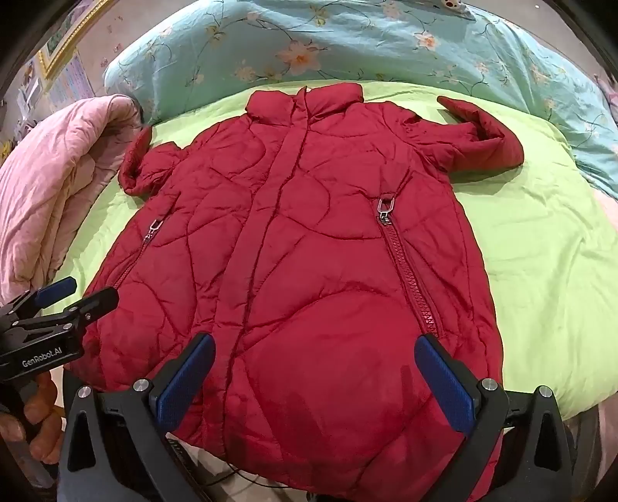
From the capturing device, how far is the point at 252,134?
1.326 ft

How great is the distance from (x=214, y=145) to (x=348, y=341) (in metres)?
0.425

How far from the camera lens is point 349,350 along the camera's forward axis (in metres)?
0.150

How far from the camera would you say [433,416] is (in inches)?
4.37

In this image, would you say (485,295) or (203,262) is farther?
(203,262)

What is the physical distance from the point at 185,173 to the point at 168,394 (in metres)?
0.395

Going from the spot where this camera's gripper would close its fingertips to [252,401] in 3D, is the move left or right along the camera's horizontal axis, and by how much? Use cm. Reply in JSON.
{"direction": "left", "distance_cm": 4.7}

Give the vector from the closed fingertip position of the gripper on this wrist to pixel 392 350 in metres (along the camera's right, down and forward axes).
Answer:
(0.051, 0.020, 0.015)

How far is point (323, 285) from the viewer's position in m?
0.194

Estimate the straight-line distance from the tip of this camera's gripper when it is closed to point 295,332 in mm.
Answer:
47

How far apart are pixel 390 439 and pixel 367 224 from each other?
0.616 ft

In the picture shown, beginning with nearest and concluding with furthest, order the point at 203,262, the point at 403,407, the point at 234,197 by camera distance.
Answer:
the point at 403,407 → the point at 203,262 → the point at 234,197

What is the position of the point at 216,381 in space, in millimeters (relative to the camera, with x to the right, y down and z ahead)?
(-82, 100, 174)

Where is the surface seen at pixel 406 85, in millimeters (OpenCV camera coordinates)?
(230, -439, 430)

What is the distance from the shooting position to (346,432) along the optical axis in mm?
118

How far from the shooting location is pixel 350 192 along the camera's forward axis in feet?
0.854

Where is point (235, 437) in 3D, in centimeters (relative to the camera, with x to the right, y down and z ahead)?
(-6.3, 13.9, 14.6)

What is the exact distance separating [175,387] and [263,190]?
0.891 ft

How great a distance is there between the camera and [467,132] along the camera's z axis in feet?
0.877

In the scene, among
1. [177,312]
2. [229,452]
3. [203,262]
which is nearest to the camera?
[229,452]

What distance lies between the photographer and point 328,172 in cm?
29.4

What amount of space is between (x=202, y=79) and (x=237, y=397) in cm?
72.8

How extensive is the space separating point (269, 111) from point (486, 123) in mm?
410

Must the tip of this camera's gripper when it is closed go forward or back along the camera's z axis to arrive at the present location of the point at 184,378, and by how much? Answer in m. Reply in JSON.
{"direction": "back", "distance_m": 0.054}

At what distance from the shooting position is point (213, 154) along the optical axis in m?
0.366

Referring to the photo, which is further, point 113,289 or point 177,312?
point 177,312

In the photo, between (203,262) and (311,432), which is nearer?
(311,432)
